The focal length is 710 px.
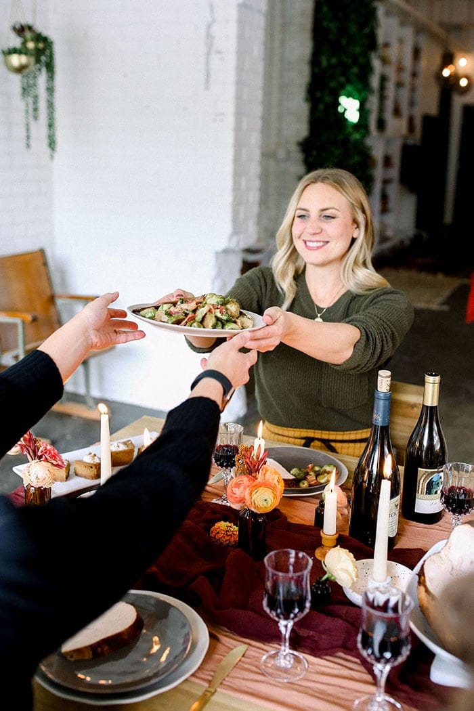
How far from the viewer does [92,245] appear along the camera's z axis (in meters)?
4.29

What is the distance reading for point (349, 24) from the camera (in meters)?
5.72

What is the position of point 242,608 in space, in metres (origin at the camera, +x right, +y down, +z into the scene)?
(0.01, 0.42, 1.17)

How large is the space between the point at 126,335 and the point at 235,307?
0.98 feet

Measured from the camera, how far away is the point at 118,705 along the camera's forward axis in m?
0.96

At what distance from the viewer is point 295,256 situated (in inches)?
92.4

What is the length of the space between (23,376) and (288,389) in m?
1.11

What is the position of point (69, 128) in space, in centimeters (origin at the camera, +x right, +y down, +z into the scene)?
(-99, -135, 420)

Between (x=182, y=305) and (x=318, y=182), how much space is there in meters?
0.70

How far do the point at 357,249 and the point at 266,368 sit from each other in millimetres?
470

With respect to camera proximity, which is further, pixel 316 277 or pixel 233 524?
pixel 316 277

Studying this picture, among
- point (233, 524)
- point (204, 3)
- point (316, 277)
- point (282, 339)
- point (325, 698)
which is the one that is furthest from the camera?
point (204, 3)

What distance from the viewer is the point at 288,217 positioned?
2264 mm

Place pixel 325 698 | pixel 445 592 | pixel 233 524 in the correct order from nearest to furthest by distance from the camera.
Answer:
pixel 445 592 → pixel 325 698 → pixel 233 524

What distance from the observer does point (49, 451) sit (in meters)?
1.48

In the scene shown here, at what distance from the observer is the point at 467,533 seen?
42.0 inches

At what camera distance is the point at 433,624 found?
100 centimetres

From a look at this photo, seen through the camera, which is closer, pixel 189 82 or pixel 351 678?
pixel 351 678

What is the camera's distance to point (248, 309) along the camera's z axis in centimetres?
230

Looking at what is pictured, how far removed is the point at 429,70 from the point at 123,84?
846 cm

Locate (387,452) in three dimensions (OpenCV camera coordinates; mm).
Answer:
(309, 199, 1451)

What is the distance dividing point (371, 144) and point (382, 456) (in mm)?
7531

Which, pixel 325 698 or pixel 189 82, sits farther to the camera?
pixel 189 82
